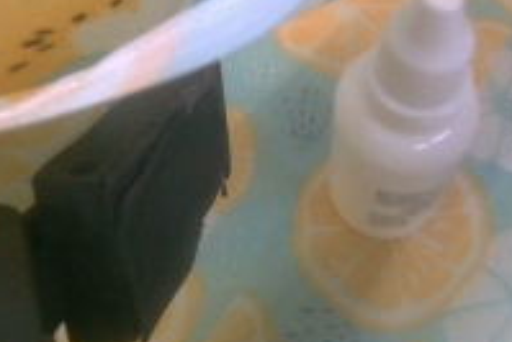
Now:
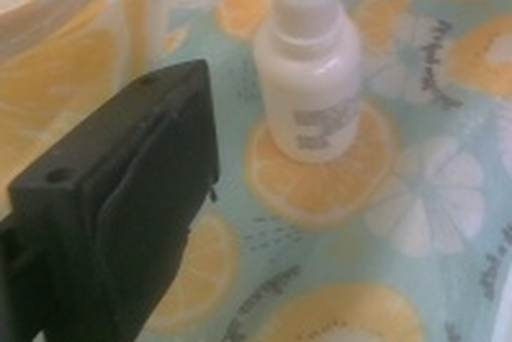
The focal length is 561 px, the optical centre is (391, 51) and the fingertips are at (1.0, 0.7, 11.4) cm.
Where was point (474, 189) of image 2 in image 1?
out of view
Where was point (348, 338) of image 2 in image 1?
out of view
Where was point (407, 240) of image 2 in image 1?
out of view
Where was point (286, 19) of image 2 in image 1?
[394, 78]
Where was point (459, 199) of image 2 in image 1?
out of view
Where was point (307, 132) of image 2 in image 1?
[386, 211]
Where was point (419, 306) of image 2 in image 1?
out of view
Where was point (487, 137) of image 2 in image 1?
out of view
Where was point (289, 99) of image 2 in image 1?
[376, 174]
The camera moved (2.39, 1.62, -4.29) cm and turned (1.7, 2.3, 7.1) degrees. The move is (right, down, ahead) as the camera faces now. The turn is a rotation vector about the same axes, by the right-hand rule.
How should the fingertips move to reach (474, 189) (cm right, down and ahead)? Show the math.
In image 1: out of view, so can't triangulate
Depth by eye ≈ 17.8 cm
Right of the camera = (x − centre x) × depth ÷ focal length = (474 − 391) × 17.8 ÷ 561 = 2.6 cm
Down from the camera = (y − centre y) × depth ÷ focal length = (189 − 51) × 17.8 ÷ 561 = 4.4 cm
Offset = (right, down, depth) − fingertips = (2.6, 4.4, 17.8) − (1.0, 0.7, 11.4) = (1.6, 3.7, 6.4) cm
Would closing now pinch that exact spot? no
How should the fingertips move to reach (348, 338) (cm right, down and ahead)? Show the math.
In image 1: out of view, so can't triangulate
Depth by eye ≈ 15.1 cm
Right of the camera = (x − centre x) × depth ÷ focal length = (348 − 391) × 15.1 ÷ 561 = -1.2 cm
Down from the camera = (y − centre y) × depth ÷ focal length = (338 − 51) × 15.1 ÷ 561 = 7.7 cm
Offset = (right, down, depth) − fingertips = (-1.2, 7.7, 15.1) − (1.0, 0.7, 11.4) = (-2.2, 7.0, 3.7) cm
Would closing now pinch that exact spot? no
